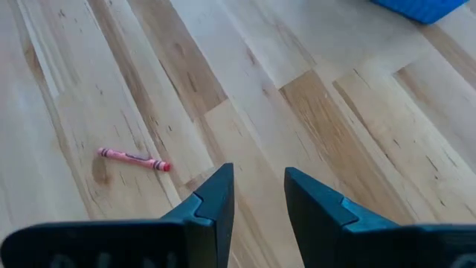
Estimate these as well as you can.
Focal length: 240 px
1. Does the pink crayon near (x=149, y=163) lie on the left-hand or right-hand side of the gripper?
Left.
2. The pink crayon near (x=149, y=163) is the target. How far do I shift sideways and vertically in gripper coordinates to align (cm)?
10 centimeters left; 5 centimeters down.
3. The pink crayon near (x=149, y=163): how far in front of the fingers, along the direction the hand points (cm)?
11 centimeters.
